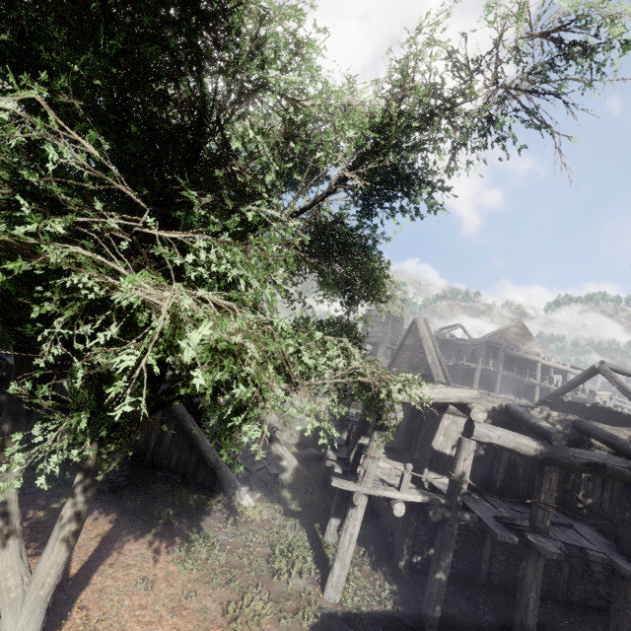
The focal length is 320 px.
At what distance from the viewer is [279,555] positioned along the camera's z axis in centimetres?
870

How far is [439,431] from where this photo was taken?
10.6 metres

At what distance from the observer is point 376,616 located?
25.3 ft

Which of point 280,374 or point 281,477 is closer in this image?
point 280,374

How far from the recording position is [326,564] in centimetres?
925

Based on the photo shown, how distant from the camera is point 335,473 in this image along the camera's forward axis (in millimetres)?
16859

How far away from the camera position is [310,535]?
34.8 ft

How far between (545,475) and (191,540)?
9.90 meters

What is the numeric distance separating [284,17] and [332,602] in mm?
11065

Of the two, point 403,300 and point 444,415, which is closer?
point 444,415

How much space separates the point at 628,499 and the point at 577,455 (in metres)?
1.72

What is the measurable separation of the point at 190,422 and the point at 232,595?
717cm

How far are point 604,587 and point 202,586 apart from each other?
39.5 ft

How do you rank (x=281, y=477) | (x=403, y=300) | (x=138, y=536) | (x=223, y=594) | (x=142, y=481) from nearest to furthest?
(x=223, y=594) → (x=138, y=536) → (x=142, y=481) → (x=281, y=477) → (x=403, y=300)

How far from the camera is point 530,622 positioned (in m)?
7.65

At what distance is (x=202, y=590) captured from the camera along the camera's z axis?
24.6ft

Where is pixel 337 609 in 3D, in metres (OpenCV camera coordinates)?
(0.54, 7.18, 7.70)

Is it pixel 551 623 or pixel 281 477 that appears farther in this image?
pixel 281 477

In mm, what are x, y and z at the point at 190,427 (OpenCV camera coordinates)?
(-5284, 4741, 13367)

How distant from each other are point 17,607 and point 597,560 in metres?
11.9

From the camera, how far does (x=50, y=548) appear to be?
195 inches

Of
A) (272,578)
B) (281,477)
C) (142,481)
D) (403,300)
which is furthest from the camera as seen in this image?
(403,300)

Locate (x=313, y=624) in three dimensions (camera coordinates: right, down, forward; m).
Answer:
(-0.06, 6.93, 7.07)
